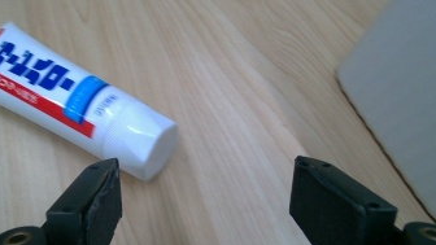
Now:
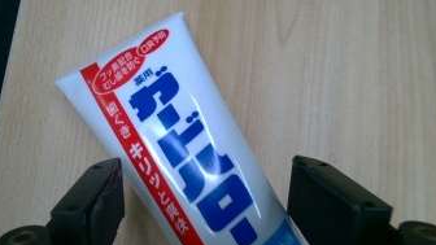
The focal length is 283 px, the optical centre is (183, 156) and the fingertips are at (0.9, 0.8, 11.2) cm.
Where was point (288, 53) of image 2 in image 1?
[91, 25]
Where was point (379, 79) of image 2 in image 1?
[153, 25]
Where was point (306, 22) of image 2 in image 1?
[96, 8]
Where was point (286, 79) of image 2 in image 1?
[94, 37]
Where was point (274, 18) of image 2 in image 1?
[74, 10]
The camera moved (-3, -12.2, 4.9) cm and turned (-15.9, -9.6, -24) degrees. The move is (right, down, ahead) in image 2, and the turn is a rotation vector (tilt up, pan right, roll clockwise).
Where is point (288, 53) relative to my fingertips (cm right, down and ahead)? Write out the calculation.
In image 1: (91, 25)
Lens distortion: small
With the camera's turn undone = (91, 25) rotated by (15.9, 9.6, 24) degrees = (216, -103)
Disparity in y = -103 - 53 = -156 px
Pixels from centre = -103 - 156 = -259 px
Depth = (focal length * move down - pixels from centre * move ahead) / disparity = (283 * (-12.2) - (-259) * 4.9) / (-156) = (-3452.6 - (-1269.1)) / (-156) = -2183.5 / (-156) = 14.0 cm
Right of the camera = (x - centre x) * depth / focal length = (288 - 183) * 14.0 / 283 = 5.2 cm
Down from the camera = (y - centre y) * depth / focal length = (53 - 156) * 14.0 / 283 = -5.1 cm
Offset = (right, down, depth) - fingertips = (5.2, -5.1, 14.0) - (0.9, 0.8, 11.2) = (4.3, -5.9, 2.8) cm
Would the fingertips close on that exact spot? no
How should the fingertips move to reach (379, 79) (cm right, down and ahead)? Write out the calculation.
In image 1: (153, 25)
Lens distortion: small
With the camera's turn undone = (153, 25) rotated by (15.9, 9.6, 24) degrees = (285, -79)
Disparity in y = -79 - 79 = -158 px
Pixels from centre = -79 - 156 = -235 px
Depth = (focal length * move down - pixels from centre * move ahead) / disparity = (283 * (-12.2) - (-235) * 4.9) / (-158) = (-3452.6 - (-1151.5)) / (-158) = -2301.1 / (-158) = 14.6 cm
Right of the camera ~ 10.3 cm
Down from the camera ~ -4.0 cm
Offset = (right, down, depth) - fingertips = (10.3, -4.0, 14.6) - (0.9, 0.8, 11.2) = (9.4, -4.8, 3.4) cm
Would the fingertips close on that exact spot? no
